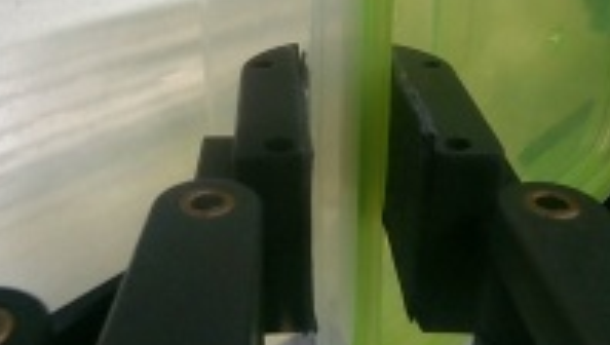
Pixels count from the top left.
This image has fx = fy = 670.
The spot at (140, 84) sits 37.0 cm from the camera.
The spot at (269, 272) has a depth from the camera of 8.4 cm.
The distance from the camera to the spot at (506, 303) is 7.6 cm.
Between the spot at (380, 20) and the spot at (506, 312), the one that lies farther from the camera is the spot at (380, 20).
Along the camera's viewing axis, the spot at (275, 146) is 8.5 cm out.
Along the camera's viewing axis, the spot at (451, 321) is 9.1 cm out.
